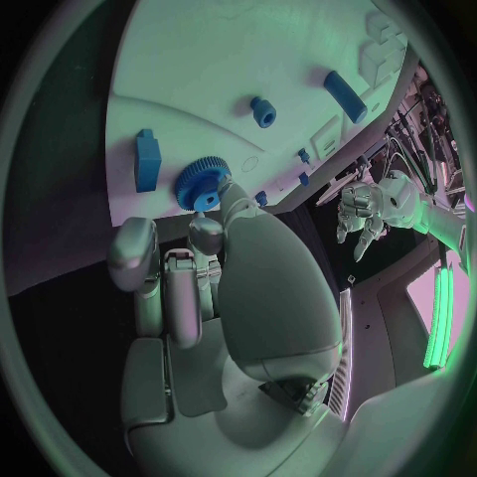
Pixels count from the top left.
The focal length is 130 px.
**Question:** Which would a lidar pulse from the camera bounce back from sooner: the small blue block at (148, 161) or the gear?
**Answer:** The small blue block

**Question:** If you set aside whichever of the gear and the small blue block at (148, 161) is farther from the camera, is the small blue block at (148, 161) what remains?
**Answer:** Yes

